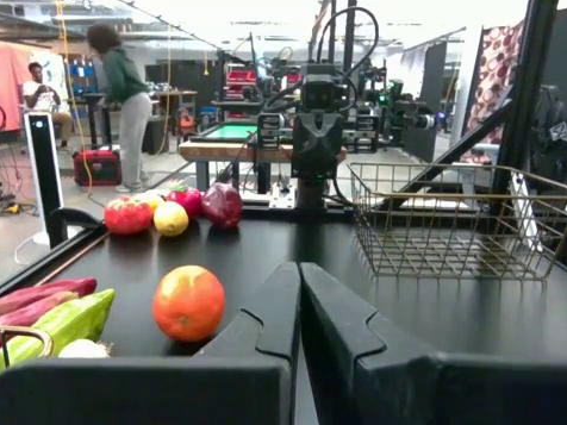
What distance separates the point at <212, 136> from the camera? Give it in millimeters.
2039
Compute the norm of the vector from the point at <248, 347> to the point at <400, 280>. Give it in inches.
19.9
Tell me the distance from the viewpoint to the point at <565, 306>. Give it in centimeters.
48.3
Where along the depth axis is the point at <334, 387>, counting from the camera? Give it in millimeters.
72
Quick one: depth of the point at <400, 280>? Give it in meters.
0.534
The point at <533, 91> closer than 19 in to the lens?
No
